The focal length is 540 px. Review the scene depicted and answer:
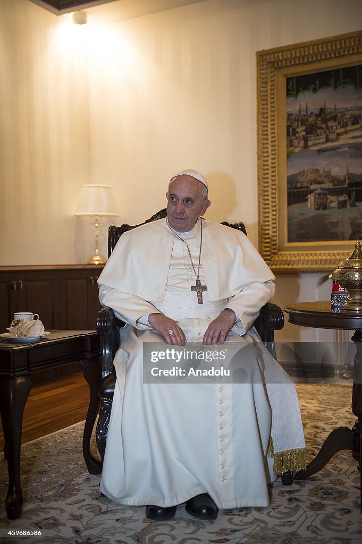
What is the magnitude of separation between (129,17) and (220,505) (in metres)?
5.61

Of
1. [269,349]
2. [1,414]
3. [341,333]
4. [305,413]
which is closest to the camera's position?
[1,414]

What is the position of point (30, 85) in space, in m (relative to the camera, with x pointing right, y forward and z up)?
(-1.59, 5.72, 1.97)

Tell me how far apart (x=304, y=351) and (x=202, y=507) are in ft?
11.2

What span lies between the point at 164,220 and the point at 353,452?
1.75 metres

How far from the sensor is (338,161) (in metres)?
5.30

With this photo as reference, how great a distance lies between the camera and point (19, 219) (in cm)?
557

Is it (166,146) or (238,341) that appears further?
(166,146)

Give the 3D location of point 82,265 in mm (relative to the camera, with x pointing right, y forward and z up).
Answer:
(-1046, 5727, 65)

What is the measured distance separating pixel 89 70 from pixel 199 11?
1.53m

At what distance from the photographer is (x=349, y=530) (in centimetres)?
223

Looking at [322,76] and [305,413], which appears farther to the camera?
[322,76]

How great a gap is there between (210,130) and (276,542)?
4.56 metres

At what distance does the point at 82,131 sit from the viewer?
6473 mm

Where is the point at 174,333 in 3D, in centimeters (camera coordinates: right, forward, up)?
(-3, 269, -31)

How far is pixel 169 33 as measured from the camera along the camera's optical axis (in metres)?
6.10

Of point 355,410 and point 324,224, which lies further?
point 324,224

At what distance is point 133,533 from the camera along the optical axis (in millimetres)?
2238

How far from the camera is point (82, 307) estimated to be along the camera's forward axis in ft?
18.4

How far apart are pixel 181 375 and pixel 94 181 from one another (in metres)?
4.51

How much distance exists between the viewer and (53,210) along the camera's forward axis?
605 cm

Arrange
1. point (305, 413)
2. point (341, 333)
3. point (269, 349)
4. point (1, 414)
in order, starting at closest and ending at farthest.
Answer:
point (1, 414)
point (269, 349)
point (305, 413)
point (341, 333)

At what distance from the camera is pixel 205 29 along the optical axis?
19.3 ft
